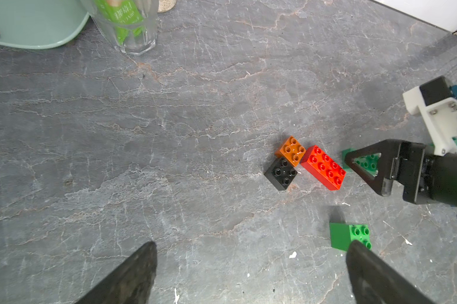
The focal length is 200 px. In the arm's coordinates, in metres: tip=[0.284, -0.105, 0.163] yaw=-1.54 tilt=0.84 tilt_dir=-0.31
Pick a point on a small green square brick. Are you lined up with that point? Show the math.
Small green square brick: pixel (345, 233)
Spot straight below the gripper: (204, 224)
Offset right in the image ≈ 0.182 m
Offset up in the image ≈ -0.014 m
Image right, in the arm's axes = (cos(yaw), sin(yaw)) = (cos(-1.54), sin(-1.54)) = (0.031, -1.000)
Image up, in the arm's axes = (-sin(yaw), cos(yaw)) = (1.000, 0.031)
Move = offset right · image right + offset up · image up = 0.182 · (0.031, -1.000) + (-0.014) · (1.000, 0.031) = (-0.008, -0.182) m
Target = tip + move = (0.284, -0.105) + (-0.008, -0.182) = (0.276, -0.287) m
Length of the move = √((-0.008)² + (-0.182)²) = 0.182 m
Lined up (within 0.02 m)? 0.182 ≥ 0.02, so no
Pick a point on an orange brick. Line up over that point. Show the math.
Orange brick: pixel (292, 151)
Spot straight below the gripper: (204, 224)
Offset right in the image ≈ 0.116 m
Offset up in the image ≈ 0.089 m
Image right, in the arm's axes = (cos(yaw), sin(yaw)) = (cos(-1.54), sin(-1.54)) = (0.031, -1.000)
Image up, in the arm's axes = (-sin(yaw), cos(yaw)) = (1.000, 0.031)
Move = offset right · image right + offset up · image up = 0.116 · (0.031, -1.000) + 0.089 · (1.000, 0.031) = (0.093, -0.113) m
Target = tip + move = (0.284, -0.105) + (0.093, -0.113) = (0.377, -0.218) m
Length of the move = √(0.093² + (-0.113)²) = 0.146 m
Lined up before moving (within 0.02 m)? 0.146 ≥ 0.02, so no
